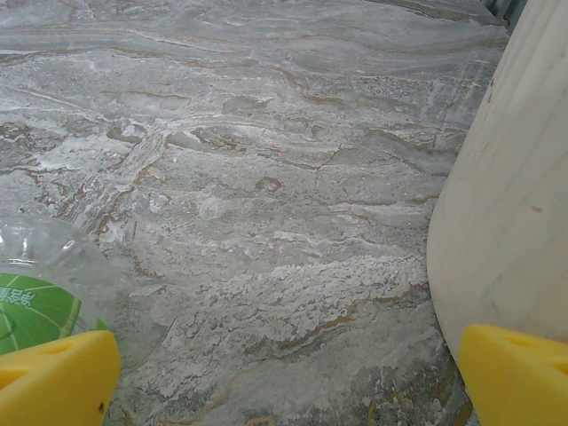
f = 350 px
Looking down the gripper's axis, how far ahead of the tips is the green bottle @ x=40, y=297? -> 0.015 meters
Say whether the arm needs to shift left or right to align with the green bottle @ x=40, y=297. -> left
